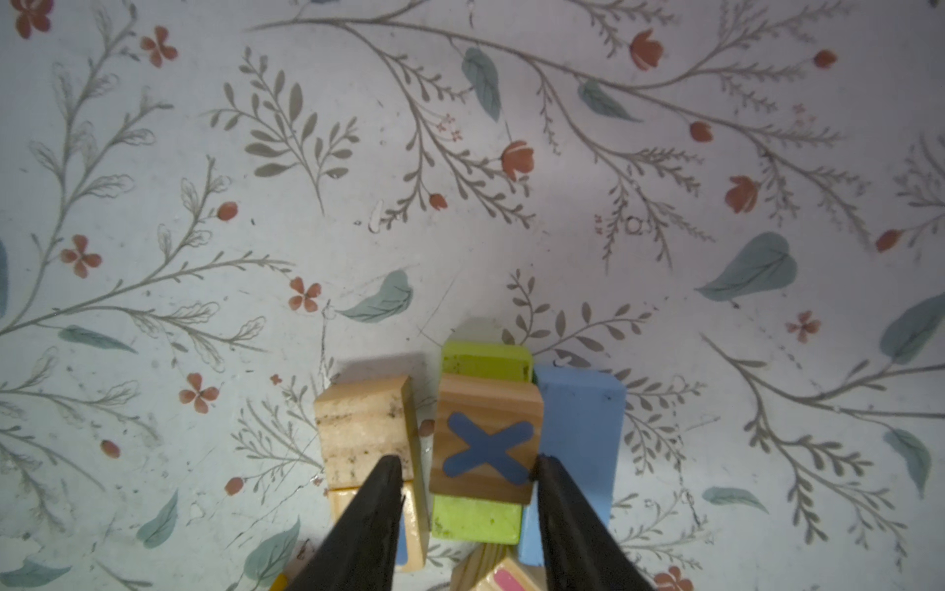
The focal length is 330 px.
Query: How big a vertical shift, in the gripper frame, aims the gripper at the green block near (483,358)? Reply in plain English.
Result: To line the gripper up with the green block near (483,358) in its own frame, it must move 0.021 m up.
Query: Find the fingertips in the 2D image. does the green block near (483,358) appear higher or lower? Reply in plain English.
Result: In the 2D image, the green block near (483,358) appears higher than the fingertips.
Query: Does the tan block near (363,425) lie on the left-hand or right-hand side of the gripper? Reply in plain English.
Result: Horizontally, the tan block near (363,425) is offset from the gripper to the left.
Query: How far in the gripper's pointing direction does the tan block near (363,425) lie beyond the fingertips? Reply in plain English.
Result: The fingertips would draw even with the tan block near (363,425) after a forward move of 0.018 m.
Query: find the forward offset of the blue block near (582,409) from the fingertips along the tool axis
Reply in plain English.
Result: The approach depth from the fingertips to the blue block near (582,409) is about 0.017 m.
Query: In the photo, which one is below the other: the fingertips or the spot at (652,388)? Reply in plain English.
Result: In the photo, the fingertips are below the spot at (652,388).
